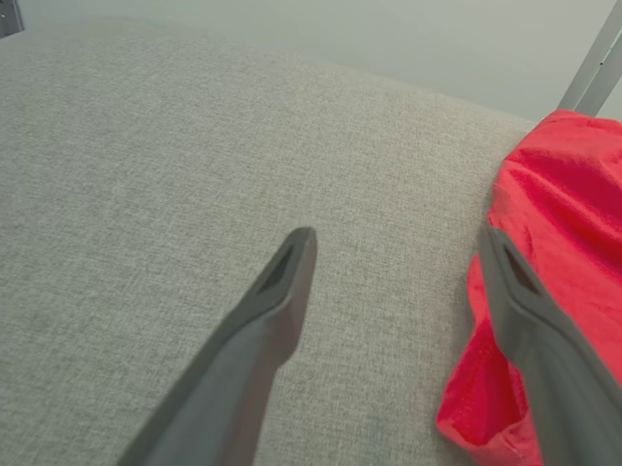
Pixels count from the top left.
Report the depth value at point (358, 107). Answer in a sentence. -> Measured from the camera, point (358, 107) is 318 mm away.
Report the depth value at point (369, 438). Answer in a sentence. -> Measured from the camera, point (369, 438) is 147 mm away.
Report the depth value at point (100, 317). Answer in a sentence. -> Measured from the camera, point (100, 317) is 170 mm away.
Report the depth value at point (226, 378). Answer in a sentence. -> Measured from the camera, point (226, 378) is 71 mm away.
